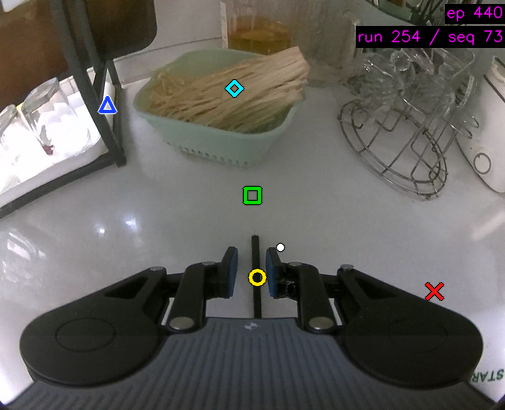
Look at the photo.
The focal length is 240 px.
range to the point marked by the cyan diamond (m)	0.180
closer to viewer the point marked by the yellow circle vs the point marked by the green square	point marked by the yellow circle
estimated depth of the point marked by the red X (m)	0.165
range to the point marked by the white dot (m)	0.183
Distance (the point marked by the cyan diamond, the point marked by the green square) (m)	0.093
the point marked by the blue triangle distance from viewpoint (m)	0.230
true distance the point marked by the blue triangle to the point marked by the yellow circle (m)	0.255
